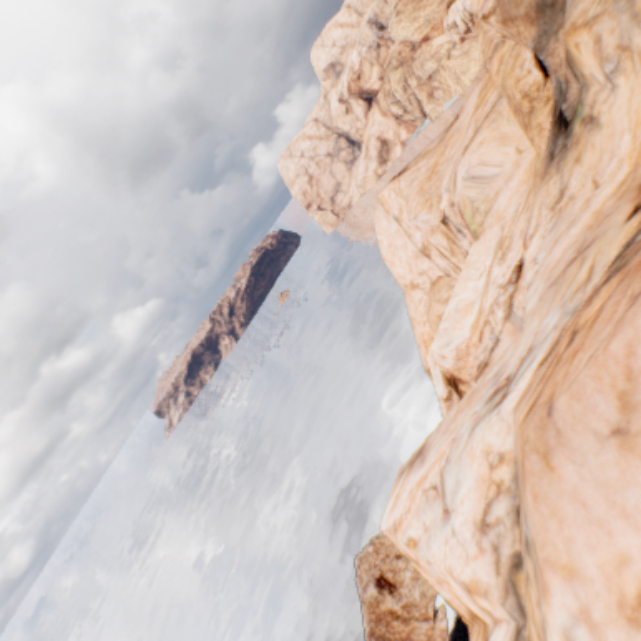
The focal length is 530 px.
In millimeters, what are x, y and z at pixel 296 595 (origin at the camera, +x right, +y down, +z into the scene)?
(-2541, 27341, 58701)

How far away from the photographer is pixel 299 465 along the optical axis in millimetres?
78396

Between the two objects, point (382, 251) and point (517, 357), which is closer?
point (517, 357)

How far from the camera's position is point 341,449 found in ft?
227

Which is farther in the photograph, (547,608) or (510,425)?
(510,425)

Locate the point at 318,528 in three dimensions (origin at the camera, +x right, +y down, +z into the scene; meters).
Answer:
(-0.35, 22.38, 62.71)

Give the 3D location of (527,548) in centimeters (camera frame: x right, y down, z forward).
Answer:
(179, 192, 501)

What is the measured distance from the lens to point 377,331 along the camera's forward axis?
267 feet

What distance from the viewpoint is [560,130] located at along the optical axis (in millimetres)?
13566

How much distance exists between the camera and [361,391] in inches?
2913

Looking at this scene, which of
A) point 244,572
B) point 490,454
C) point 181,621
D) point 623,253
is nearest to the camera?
point 623,253

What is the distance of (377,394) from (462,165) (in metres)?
50.9

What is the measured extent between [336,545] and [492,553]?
5247cm

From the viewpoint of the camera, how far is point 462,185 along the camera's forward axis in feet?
64.8

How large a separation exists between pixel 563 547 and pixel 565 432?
2.60 feet

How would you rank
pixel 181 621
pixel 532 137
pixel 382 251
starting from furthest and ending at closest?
pixel 181 621
pixel 382 251
pixel 532 137

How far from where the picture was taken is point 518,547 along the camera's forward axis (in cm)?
758

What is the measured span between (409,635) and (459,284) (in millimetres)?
30539

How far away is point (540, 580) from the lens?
176 inches

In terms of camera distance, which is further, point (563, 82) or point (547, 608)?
point (563, 82)

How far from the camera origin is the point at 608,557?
12.5ft

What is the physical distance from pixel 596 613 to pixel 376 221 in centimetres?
3509

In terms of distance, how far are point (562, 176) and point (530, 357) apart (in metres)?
6.74
